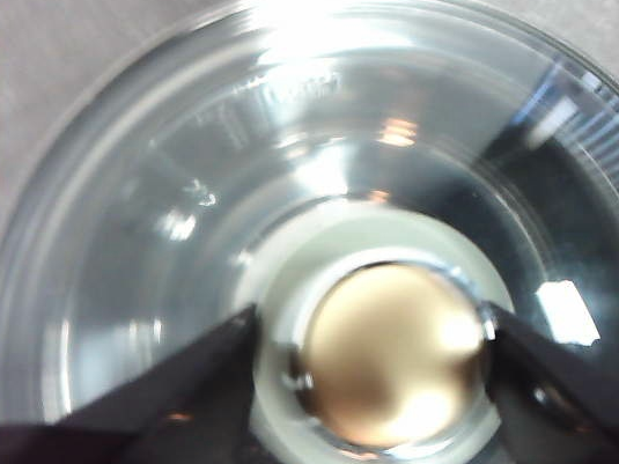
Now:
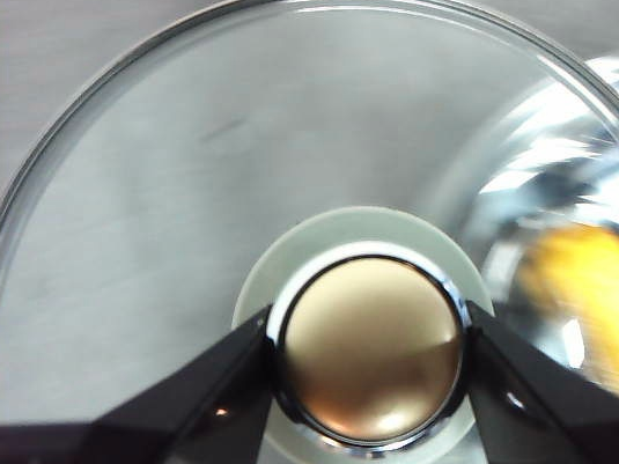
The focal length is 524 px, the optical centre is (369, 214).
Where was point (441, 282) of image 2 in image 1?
moved
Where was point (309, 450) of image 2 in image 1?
moved
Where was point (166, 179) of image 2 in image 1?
out of view
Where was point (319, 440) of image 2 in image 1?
moved
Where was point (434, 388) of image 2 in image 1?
moved
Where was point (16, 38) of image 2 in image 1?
out of view
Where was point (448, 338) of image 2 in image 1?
moved
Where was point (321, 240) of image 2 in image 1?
moved
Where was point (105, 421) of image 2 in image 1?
on the gripper
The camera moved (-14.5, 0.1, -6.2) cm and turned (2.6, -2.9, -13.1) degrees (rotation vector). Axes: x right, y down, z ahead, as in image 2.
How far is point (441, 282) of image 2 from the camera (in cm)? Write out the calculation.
In image 1: it moved, so can't triangulate
Depth by eye: about 11.0 cm
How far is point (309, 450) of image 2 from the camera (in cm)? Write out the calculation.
In image 1: it moved, so can't triangulate
Depth by eye: about 11.6 cm
